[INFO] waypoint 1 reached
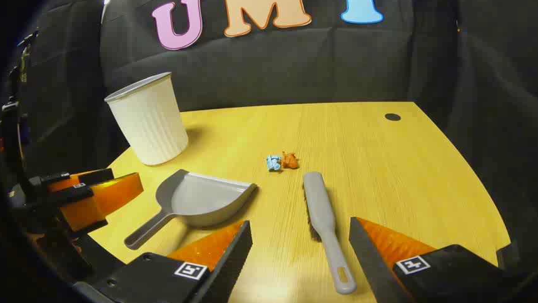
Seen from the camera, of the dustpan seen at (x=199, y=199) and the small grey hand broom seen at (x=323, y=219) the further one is the dustpan.
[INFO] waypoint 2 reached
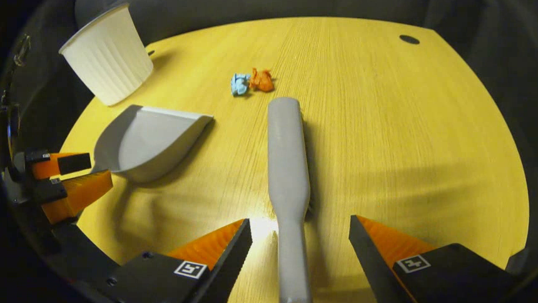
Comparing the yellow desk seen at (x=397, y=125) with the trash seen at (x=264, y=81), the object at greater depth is the trash.
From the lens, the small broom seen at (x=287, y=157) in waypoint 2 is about 18.7 centimeters away.
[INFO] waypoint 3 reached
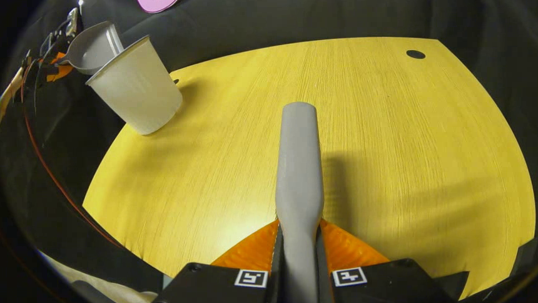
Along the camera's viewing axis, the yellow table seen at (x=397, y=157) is 27.9 centimeters out.
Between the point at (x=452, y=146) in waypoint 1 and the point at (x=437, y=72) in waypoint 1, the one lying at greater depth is the point at (x=437, y=72) in waypoint 1.
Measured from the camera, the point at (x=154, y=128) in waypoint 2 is 34.2 centimeters away.
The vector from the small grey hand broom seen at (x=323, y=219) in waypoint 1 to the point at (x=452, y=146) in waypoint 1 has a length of 51.1 centimeters.
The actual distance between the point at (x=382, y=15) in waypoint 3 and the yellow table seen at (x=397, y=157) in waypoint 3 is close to 63.3 centimeters.
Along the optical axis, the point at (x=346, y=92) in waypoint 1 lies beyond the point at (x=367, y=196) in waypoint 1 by 45.6 centimeters.
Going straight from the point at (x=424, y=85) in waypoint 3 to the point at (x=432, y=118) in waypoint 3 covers 13.2 centimeters.
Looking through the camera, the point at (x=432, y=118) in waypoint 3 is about 29.1 centimeters away.
